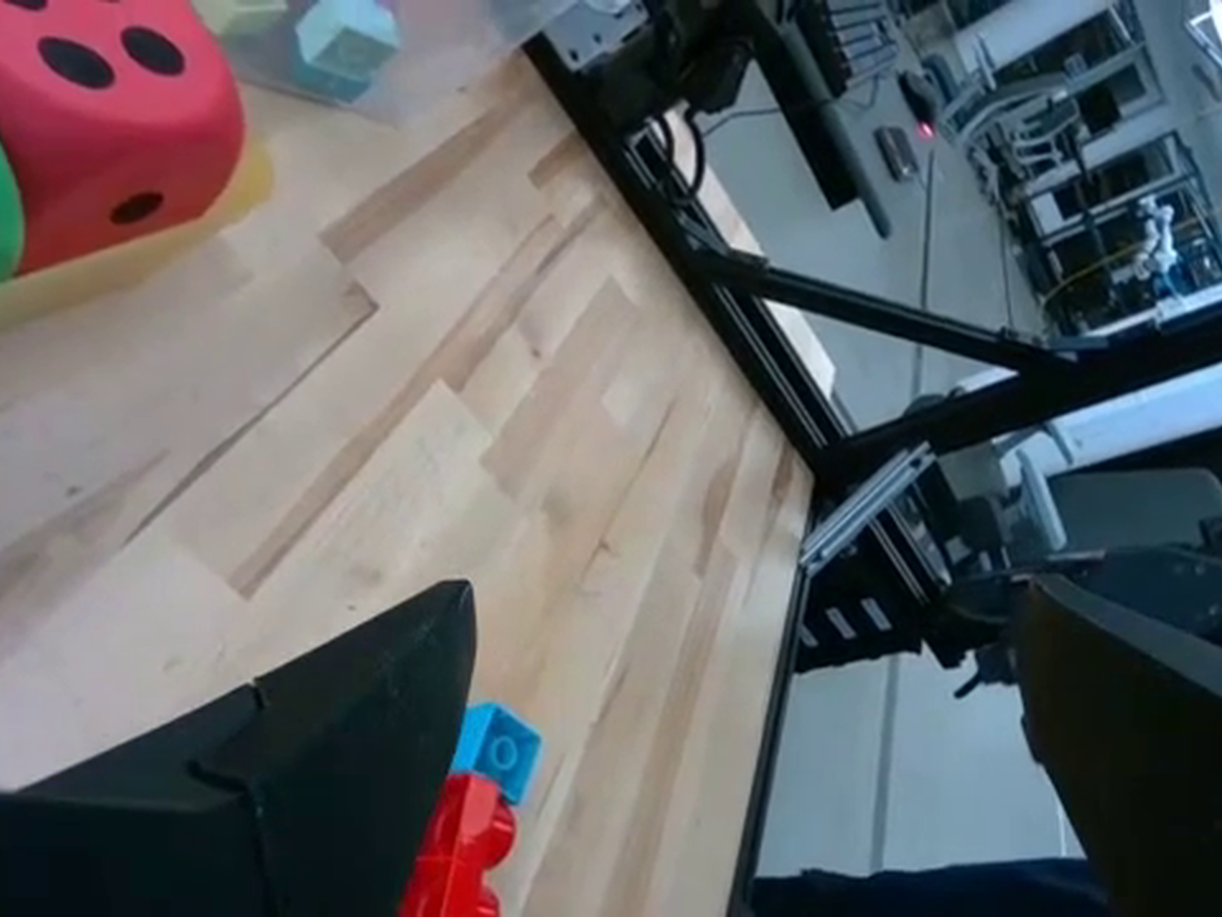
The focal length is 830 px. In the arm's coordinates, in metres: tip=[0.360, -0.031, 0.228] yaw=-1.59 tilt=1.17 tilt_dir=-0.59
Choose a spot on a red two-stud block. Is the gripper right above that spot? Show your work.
Red two-stud block: at (469, 839)
Spot straight below the gripper: (44, 795)
Gap right in the picture ~ 0.135 m
Gap up in the picture ~ 0.000 m
Picture right, in the arm's axes = (cos(yaw), sin(yaw)) = (cos(-1.59), sin(-1.59)) = (-0.019, -1.000)
Picture up, in the arm's axes = (-sin(yaw), cos(yaw)) = (1.000, -0.019)
Move = gap right * picture right + gap up * picture up = 0.135 * (-0.019, -1.000) + 0.000 * (1.000, -0.019) = (-0.003, -0.135) m
New position = tip + move = (0.360, -0.031) + (-0.003, -0.135) = (0.357, -0.166) m
Length of the move = sqrt((-0.003)**2 + (-0.135)**2) = 0.135 m
Lined up (within 0.02 m)? 0.135 >= 0.02, so no
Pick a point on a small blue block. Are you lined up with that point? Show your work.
Small blue block: at (497, 750)
Spot straight below the gripper: (44, 795)
Gap right in the picture ~ 0.154 m
Gap up in the picture ~ 0.038 m
Picture right, in the arm's axes = (cos(yaw), sin(yaw)) = (cos(-1.59), sin(-1.59)) = (-0.019, -1.000)
Picture up, in the arm's axes = (-sin(yaw), cos(yaw)) = (1.000, -0.019)
Move = gap right * picture right + gap up * picture up = 0.154 * (-0.019, -1.000) + 0.038 * (1.000, -0.019) = (0.035, -0.155) m
New position = tip + move = (0.360, -0.031) + (0.035, -0.155) = (0.395, -0.186) m
Length of the move = sqrt(0.035**2 + (-0.155)**2) = 0.159 m
Lined up (within 0.02 m)? 0.159 >= 0.02, so no
